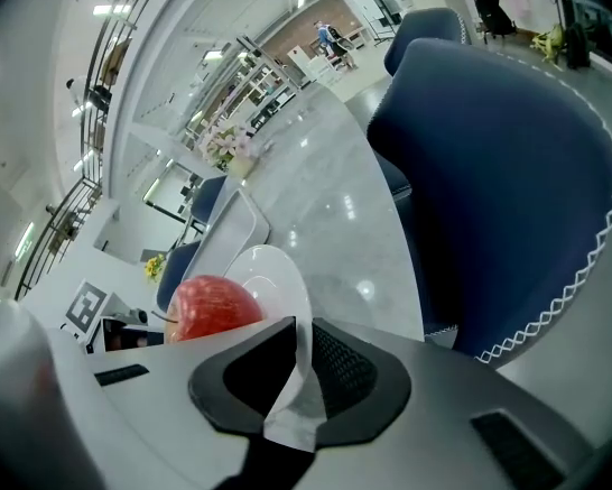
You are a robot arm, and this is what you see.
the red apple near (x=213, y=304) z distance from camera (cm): 11.4
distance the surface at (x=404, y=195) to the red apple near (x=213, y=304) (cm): 53.0
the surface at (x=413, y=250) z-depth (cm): 36.6
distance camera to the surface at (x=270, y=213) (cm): 31.7
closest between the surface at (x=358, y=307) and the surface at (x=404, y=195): surface at (x=358, y=307)
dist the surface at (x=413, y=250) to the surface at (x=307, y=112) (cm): 50.4
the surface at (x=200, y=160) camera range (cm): 247.3
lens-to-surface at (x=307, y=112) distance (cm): 44.9
